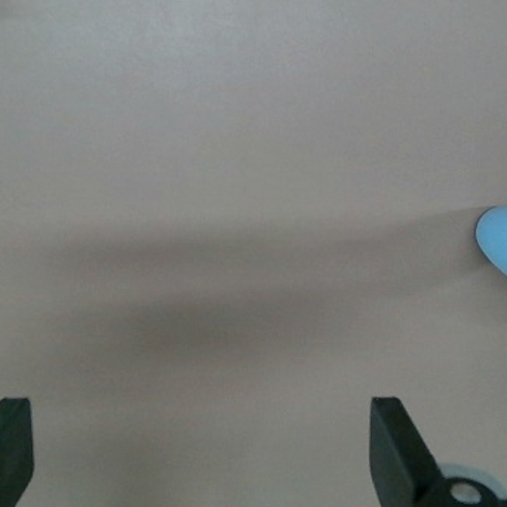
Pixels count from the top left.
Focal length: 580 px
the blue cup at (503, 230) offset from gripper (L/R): 25 centimetres to the right
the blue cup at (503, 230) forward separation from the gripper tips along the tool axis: 37 centimetres
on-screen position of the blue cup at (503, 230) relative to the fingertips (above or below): above
